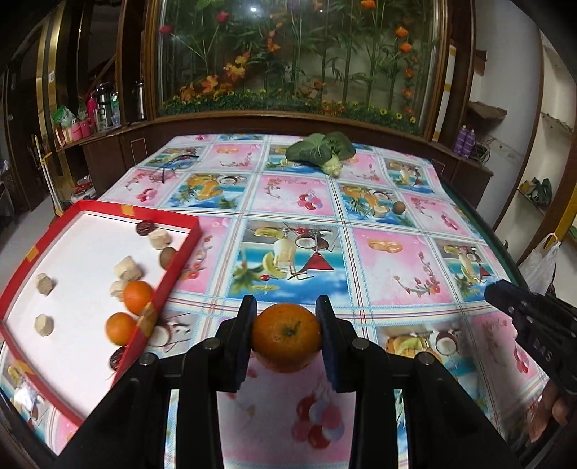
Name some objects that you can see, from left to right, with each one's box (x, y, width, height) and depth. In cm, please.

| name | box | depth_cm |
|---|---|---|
| beige mushroom piece | [109, 280, 18, 22] | 16.7 |
| beige mushroom piece | [114, 256, 29, 26] | 18.3 |
| silver thermos | [133, 80, 13, 41] | 98.8 |
| beige mushroom piece | [148, 228, 23, 22] | 23.4 |
| black eyeglasses | [150, 152, 49, 32] | 39.6 |
| green leafy vegetable | [285, 132, 71, 45] | 41.2 |
| purple bottle | [453, 125, 15, 30] | 104.5 |

